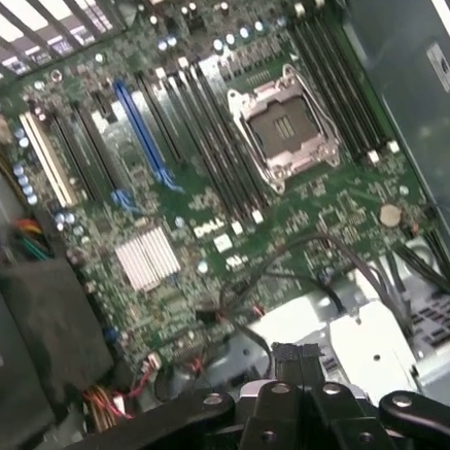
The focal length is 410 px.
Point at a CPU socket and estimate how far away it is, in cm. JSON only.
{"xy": [284, 126], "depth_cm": 36.8}
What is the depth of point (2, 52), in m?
0.319
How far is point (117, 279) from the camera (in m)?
0.355
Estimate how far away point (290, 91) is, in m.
0.365
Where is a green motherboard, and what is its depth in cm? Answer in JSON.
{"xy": [131, 146], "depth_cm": 36.2}
